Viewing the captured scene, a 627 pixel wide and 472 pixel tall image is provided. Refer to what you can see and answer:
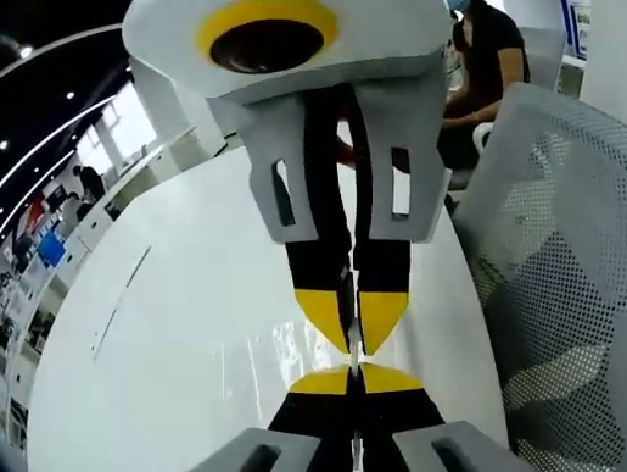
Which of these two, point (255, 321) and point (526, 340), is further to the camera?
point (255, 321)

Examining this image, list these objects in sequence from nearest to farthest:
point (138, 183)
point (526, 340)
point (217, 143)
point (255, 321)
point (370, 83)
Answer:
point (370, 83) < point (526, 340) < point (255, 321) < point (138, 183) < point (217, 143)

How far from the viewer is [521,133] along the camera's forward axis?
15.6 cm

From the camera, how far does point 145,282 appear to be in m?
0.407

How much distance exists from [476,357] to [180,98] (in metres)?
4.657

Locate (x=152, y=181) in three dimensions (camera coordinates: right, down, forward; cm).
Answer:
(-201.5, -67.9, 269.8)

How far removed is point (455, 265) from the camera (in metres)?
0.217

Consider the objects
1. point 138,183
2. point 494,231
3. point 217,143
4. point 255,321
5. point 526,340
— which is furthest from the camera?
point 217,143

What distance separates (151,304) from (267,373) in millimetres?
266

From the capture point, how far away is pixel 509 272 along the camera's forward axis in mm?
180

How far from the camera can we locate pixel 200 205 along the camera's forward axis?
0.558m

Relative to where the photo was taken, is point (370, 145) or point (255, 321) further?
point (255, 321)

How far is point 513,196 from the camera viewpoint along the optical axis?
180mm

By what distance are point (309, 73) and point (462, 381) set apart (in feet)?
0.663

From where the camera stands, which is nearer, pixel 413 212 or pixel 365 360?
pixel 413 212

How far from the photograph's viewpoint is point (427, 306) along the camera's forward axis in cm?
19.9

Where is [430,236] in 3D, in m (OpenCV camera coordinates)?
(0.046, 0.000, 0.094)

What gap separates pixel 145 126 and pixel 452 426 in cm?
540.4

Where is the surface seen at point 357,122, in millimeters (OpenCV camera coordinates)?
(16, -45, 94)

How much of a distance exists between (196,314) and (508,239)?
0.359 m

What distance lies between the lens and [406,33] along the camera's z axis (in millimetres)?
44

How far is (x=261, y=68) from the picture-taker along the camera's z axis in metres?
0.049

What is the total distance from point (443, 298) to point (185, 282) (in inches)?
13.65
